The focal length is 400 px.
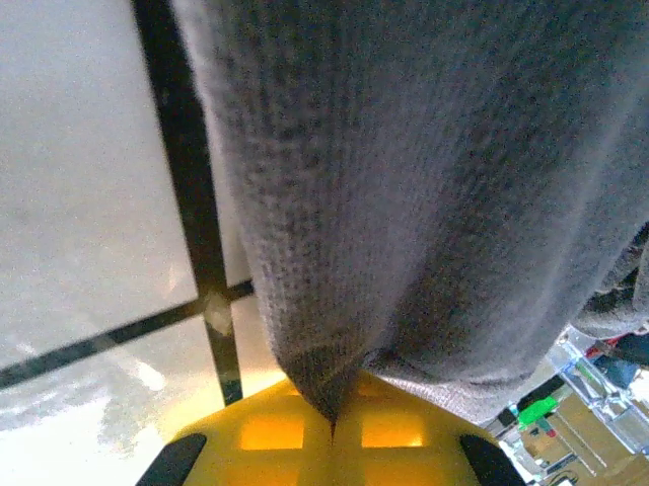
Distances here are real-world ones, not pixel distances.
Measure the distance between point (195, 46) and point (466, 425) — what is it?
0.07m

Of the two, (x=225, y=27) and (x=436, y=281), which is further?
(x=436, y=281)

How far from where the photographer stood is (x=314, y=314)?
6.6 centimetres

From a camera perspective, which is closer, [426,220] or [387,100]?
[387,100]

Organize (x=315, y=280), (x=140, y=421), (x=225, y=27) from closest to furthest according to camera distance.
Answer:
(x=225, y=27), (x=315, y=280), (x=140, y=421)

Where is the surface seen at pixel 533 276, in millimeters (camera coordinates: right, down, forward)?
(45, 7, 85)

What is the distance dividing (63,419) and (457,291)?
82 mm

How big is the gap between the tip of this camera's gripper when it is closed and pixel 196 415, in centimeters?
3.5

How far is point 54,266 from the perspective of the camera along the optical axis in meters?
0.05

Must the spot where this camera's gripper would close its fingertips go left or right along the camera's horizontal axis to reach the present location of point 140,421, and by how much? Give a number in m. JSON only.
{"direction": "left", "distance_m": 0.043}

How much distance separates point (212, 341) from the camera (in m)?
0.08

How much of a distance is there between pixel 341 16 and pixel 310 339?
1.95 inches

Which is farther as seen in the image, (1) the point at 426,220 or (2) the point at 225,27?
(1) the point at 426,220

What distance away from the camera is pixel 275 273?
60 millimetres

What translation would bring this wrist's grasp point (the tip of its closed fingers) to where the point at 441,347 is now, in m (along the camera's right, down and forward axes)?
(0.027, -0.010, 0.000)

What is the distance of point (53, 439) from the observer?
7.9 centimetres

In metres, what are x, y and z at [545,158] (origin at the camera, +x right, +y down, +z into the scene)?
(0.037, -0.014, 0.065)

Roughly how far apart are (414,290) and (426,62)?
0.05 m

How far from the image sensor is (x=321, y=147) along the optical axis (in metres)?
0.05

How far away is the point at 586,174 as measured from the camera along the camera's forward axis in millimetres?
71

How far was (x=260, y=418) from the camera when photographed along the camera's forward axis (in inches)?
2.81

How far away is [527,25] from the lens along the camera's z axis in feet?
0.16

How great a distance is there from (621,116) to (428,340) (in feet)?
0.19

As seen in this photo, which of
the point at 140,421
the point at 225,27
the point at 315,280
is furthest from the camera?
the point at 140,421

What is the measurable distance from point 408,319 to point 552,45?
0.187 feet

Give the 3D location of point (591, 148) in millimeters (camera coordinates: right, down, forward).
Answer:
(45, -16, 67)
